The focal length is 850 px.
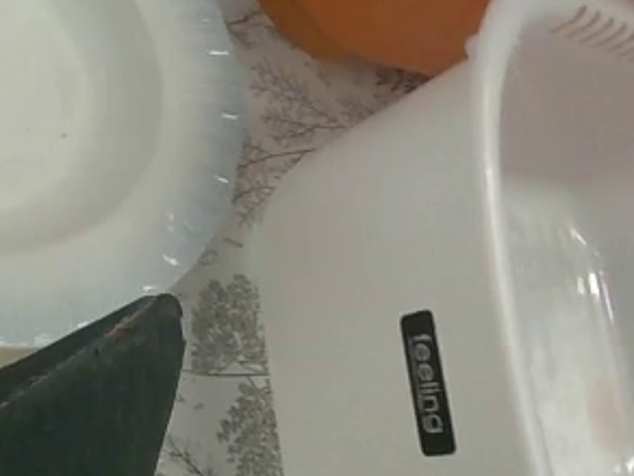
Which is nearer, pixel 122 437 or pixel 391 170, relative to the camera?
pixel 122 437

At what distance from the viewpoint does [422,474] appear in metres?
0.27

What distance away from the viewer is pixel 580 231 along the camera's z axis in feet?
1.78

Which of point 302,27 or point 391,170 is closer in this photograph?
point 391,170

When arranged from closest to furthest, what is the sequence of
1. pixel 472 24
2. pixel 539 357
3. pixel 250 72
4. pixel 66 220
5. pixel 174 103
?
1. pixel 66 220
2. pixel 174 103
3. pixel 472 24
4. pixel 250 72
5. pixel 539 357

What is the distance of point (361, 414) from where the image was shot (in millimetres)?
298

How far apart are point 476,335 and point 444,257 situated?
0.089 ft

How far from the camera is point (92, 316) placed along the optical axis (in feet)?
0.87

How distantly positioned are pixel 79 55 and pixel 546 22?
17.0cm

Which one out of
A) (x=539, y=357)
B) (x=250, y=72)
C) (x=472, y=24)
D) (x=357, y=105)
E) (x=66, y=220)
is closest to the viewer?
(x=66, y=220)

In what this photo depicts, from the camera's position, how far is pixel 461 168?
25.0 centimetres

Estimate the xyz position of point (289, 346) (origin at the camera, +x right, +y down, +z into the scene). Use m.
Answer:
(-0.010, 0.042, 0.338)

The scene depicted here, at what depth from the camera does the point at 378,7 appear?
1.203 feet

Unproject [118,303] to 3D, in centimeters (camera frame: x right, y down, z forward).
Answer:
(-6.0, 2.0, 27.1)

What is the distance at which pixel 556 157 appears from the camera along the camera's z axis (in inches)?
19.06

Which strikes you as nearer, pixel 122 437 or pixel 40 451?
pixel 40 451

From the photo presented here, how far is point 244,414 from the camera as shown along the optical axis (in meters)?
0.34

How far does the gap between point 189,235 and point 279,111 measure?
0.12 m

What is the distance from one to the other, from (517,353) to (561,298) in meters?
0.30

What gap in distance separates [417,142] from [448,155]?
0.90 inches

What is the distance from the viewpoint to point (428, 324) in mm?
267

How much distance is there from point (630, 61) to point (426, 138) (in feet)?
0.48

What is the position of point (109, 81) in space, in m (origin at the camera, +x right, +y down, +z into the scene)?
(-0.074, -0.057, 0.318)
